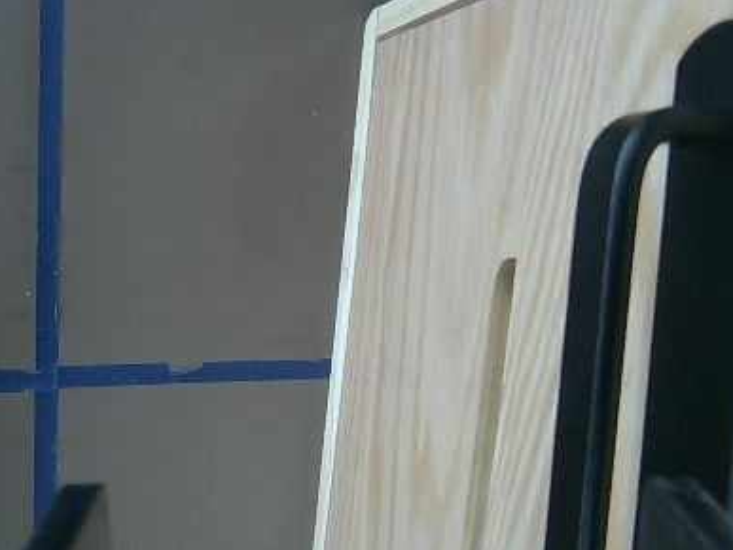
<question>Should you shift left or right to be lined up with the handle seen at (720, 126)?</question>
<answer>right</answer>
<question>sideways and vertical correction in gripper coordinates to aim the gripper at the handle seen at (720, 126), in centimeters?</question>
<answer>7.6 centimeters to the right; 6.7 centimeters up</answer>
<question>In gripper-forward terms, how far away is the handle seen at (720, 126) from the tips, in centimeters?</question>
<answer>4.9 centimeters</answer>
